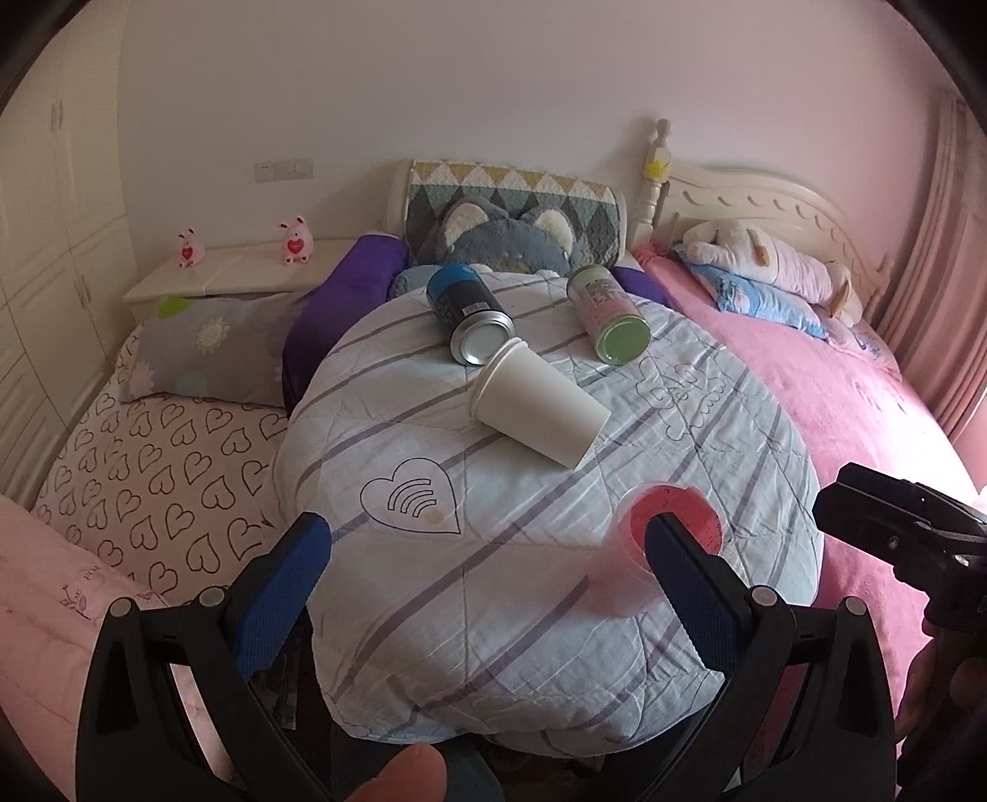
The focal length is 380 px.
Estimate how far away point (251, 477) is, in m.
0.699
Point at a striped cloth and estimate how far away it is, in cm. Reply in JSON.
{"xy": [454, 619], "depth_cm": 19.1}
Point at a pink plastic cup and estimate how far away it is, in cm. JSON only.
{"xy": [625, 586], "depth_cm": 17.9}
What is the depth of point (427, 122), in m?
0.971
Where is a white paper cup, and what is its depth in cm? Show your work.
Position in the image: (519, 393)
Edge pixels: (483, 369), (593, 442)
Span in pixels = √((593 - 483)² + (442 - 369)²) = 132 px
Actual span ≈ 9.1 cm
Depth = focal length × actual span / span in pixels = 380 × 9.1 / 132 = 26.2 cm
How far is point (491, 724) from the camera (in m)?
0.180
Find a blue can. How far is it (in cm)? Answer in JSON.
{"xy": [478, 324], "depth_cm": 33.2}
